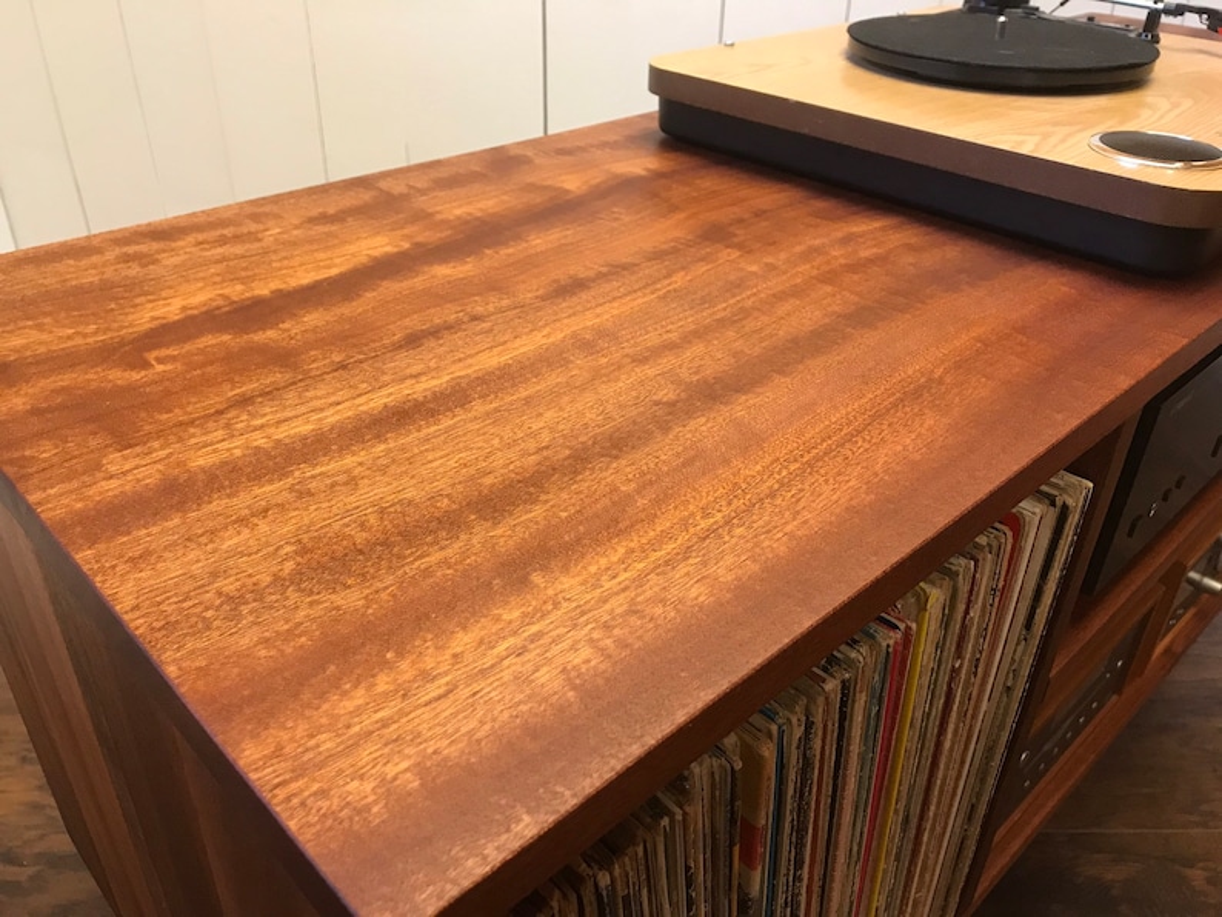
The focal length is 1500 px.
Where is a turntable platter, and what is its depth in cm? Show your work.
Location: (1002, 50)
Endpoints: (848, 37), (1156, 59)
Apparent span = √((1156 − 848)² + (59 − 37)²) = 309 px
Real span ≈ 22.3 cm
Distance from the camera = focal length × real span / apparent span = 1500 × 22.3 / 309 = 108.3 cm
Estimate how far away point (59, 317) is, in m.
0.863
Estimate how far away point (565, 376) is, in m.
0.820
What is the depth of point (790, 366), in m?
0.833
